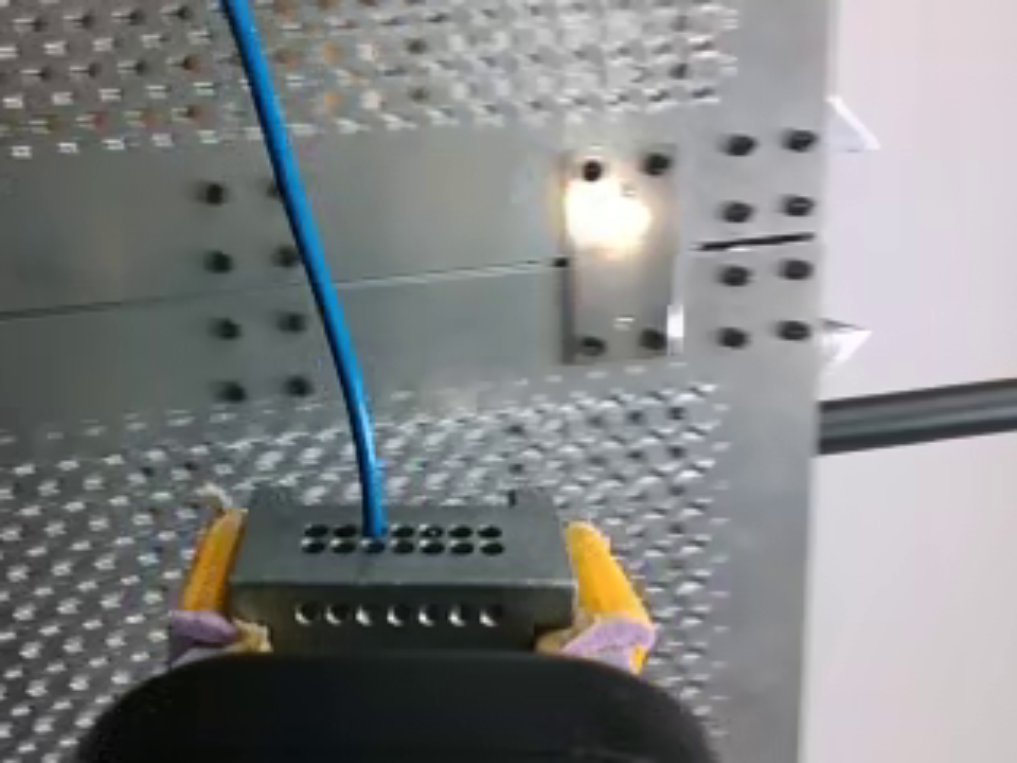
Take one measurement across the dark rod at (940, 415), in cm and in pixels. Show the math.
Real size ≈ 2.8 cm
Opposite edges: (937, 388), (943, 438)
Size in the image = √((943 - 937)² + (438 - 388)²) = 50 px
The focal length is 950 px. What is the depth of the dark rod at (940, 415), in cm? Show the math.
Distance = focal length · real size / size in the image = 950 · 2.8 / 50 = 53.2 cm
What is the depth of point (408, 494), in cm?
46.7
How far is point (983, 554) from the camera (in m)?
0.54
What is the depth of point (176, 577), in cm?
46.2
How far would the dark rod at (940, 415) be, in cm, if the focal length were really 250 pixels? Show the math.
Distance = focal length · real size / size in the image = 250 · 2.8 / 50 = 14.0 cm
